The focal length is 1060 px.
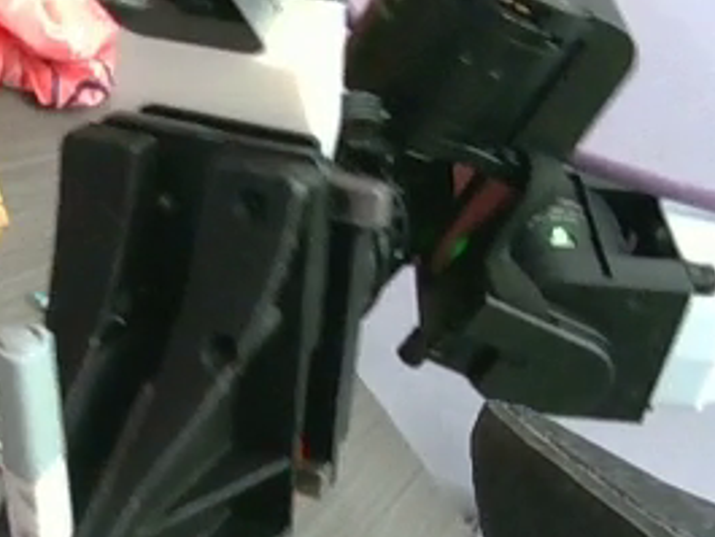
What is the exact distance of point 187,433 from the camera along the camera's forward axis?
0.732ft

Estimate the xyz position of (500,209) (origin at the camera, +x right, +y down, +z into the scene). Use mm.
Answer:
(41, -18, 327)

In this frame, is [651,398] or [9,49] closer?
[651,398]

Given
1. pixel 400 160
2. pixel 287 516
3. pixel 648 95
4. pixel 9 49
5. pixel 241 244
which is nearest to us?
pixel 241 244

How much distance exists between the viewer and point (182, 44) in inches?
9.82

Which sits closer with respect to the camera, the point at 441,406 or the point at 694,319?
the point at 694,319

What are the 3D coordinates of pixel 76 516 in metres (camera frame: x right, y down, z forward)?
(-0.062, 0.055, 0.228)

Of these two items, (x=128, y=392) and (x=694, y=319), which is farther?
(x=694, y=319)

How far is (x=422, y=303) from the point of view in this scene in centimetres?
34.9

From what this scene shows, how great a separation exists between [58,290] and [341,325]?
68 mm

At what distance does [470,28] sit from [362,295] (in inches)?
3.13

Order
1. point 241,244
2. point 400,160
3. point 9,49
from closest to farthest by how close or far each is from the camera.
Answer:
1. point 241,244
2. point 400,160
3. point 9,49

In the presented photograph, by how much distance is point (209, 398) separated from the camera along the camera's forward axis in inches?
8.84

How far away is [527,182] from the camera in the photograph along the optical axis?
31.5 centimetres

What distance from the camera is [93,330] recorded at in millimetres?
236

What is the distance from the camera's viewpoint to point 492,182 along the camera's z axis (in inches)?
12.82

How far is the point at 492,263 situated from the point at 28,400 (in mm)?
169

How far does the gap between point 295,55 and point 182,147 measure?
3.3cm

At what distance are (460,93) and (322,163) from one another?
2.78 inches

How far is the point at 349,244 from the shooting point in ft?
0.812

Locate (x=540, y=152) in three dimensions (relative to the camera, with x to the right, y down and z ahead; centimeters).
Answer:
(5.1, -3.3, 31.6)

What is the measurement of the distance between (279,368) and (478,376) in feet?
0.343

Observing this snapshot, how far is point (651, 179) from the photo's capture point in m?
0.370
